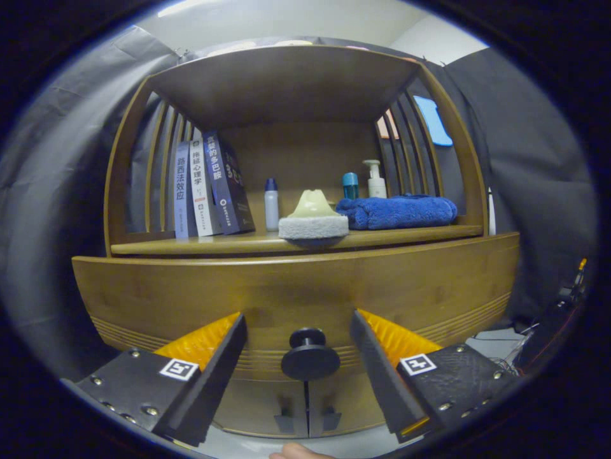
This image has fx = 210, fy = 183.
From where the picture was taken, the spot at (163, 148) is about 32.7 centimetres away.
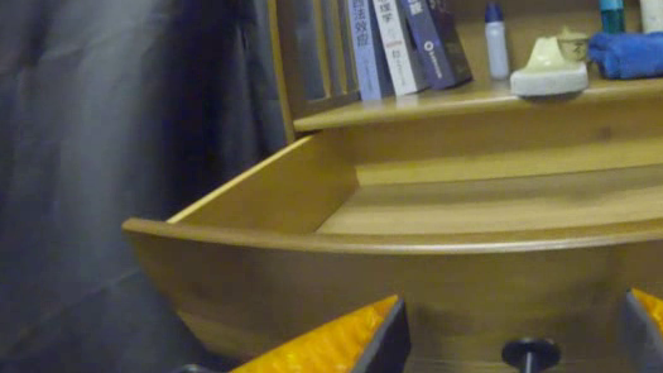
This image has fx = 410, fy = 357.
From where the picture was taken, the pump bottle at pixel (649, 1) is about 42.1 centimetres away.
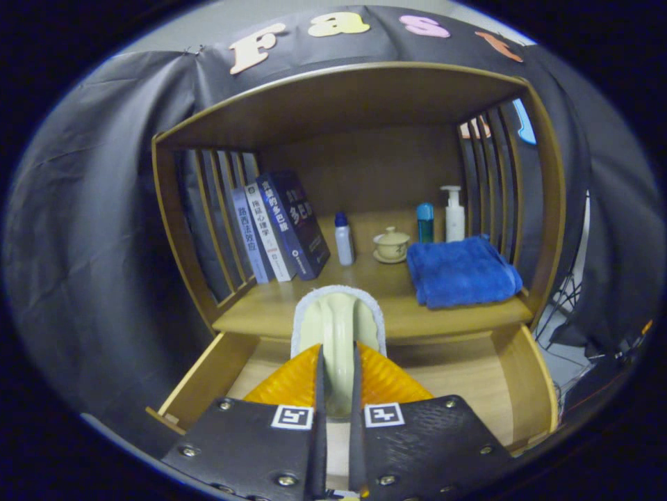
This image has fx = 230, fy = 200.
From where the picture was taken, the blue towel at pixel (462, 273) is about 30.4 centimetres away.
